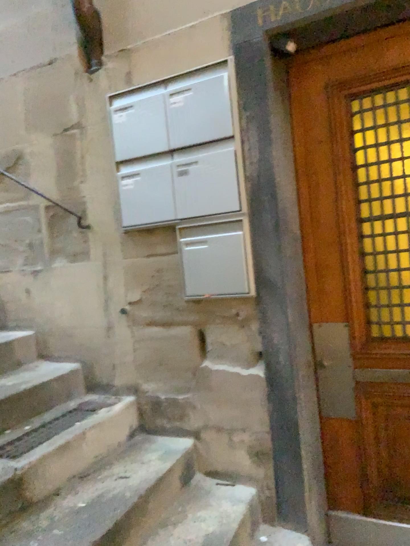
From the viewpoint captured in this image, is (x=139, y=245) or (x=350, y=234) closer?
(x=350, y=234)

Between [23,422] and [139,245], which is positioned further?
[139,245]

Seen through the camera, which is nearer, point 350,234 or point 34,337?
point 350,234

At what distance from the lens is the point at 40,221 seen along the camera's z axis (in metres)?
2.45

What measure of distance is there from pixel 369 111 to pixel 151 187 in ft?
3.16

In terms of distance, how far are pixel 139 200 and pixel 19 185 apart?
0.82 metres

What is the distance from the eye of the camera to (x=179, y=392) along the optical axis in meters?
2.09

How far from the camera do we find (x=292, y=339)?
1845 millimetres

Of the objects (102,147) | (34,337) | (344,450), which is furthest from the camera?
(34,337)

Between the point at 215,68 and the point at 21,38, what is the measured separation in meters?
1.24

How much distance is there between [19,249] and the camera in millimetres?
2547

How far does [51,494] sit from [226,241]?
44.9 inches

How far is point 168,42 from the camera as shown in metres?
2.01

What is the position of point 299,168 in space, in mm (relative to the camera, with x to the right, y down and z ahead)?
(411, -427, 1978)

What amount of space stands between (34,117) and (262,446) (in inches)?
78.2

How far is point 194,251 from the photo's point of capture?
1.96 meters

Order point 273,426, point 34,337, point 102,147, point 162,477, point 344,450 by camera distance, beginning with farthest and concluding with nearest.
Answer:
1. point 34,337
2. point 102,147
3. point 344,450
4. point 273,426
5. point 162,477

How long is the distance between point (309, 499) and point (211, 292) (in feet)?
3.01

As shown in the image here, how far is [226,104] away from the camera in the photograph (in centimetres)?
187

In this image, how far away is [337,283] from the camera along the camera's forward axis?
193 centimetres

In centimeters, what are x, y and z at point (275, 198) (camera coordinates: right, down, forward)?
(28, -27, 180)

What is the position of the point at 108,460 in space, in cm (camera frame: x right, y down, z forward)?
(-39, 79, 186)

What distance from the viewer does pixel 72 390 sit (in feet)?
7.09
